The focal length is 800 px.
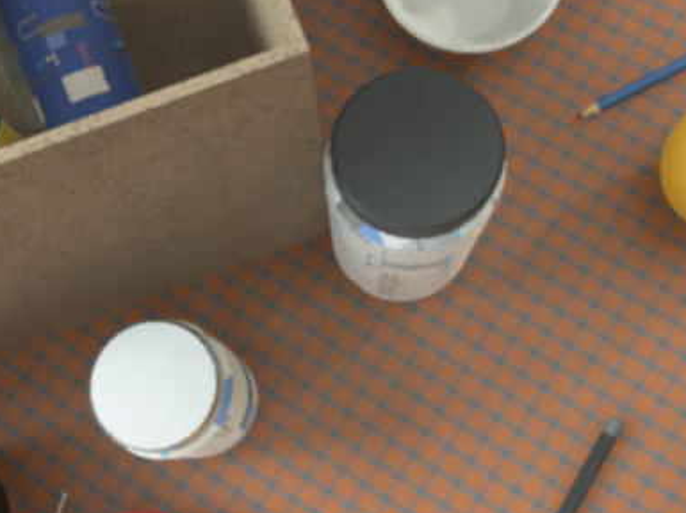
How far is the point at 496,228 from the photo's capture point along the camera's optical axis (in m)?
0.47

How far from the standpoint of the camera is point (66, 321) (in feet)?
1.48

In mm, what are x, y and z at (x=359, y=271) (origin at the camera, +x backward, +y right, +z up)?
(-421, 8, -8)

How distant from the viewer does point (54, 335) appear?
0.46 meters

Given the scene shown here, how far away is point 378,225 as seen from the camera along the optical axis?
0.33 m

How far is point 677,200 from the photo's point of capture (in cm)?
43.9

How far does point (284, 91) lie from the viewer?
11.12 inches

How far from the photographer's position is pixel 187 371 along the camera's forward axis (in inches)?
13.44

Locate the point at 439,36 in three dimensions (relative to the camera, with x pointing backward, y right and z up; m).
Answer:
(-0.495, 0.058, 0.134)

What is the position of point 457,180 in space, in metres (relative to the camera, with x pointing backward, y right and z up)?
(-0.329, 0.046, 0.031)

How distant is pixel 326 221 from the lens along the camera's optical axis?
0.45m

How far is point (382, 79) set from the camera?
1.117 feet
